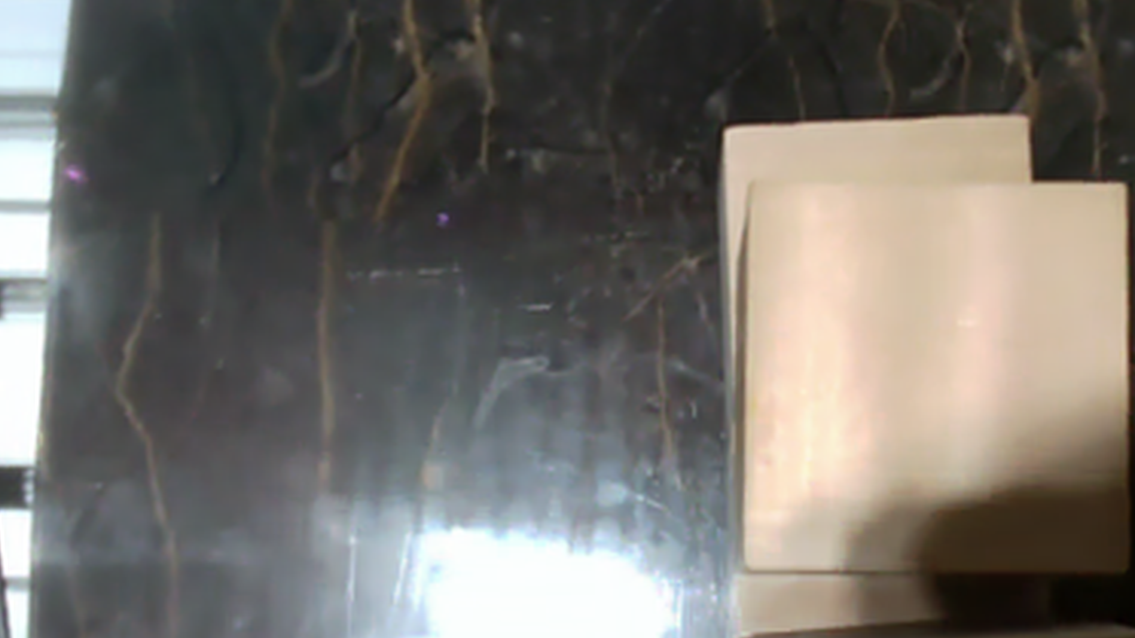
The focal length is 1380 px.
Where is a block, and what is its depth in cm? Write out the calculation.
Location: (932, 291)
Edges: (739, 378), (1127, 378)
Span in the image = 1127 − 739 = 388 px
True span ≈ 5.9 cm
Distance = focal length × true span / span in the image = 1380 × 5.9 / 388 = 21.0 cm
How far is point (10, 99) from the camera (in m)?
0.335
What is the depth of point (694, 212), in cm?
33.1
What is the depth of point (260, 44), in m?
0.334
